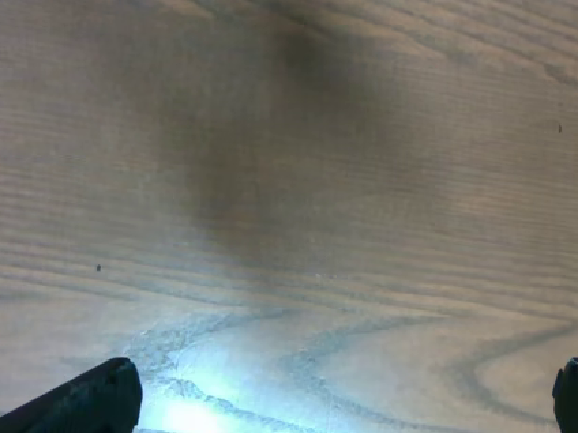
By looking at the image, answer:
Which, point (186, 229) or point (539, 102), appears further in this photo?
point (539, 102)

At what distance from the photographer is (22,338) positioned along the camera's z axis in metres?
0.27

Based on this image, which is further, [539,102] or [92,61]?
[539,102]

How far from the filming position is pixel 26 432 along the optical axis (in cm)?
6.8

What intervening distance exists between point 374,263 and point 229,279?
0.303 feet

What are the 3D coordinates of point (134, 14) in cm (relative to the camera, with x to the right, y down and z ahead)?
(-9.3, -12.4, 28.8)

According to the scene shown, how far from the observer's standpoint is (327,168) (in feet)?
0.95

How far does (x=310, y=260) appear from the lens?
283mm

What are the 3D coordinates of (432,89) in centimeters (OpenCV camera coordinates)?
(10.0, -8.9, 30.0)

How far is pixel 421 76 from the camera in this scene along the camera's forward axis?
300mm

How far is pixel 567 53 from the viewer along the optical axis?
12.29 inches

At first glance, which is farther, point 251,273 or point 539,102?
point 539,102

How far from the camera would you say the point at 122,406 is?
9.3 centimetres

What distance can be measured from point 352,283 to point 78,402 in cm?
22.0

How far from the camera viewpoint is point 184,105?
11.24 inches

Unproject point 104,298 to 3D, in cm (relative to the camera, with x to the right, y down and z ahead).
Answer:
(-10.6, 4.8, 27.2)

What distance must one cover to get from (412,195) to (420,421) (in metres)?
0.15

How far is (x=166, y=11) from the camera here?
290mm

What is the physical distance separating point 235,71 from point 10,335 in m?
0.20

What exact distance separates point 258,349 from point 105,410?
19.5 cm

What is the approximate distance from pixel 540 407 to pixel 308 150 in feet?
0.79
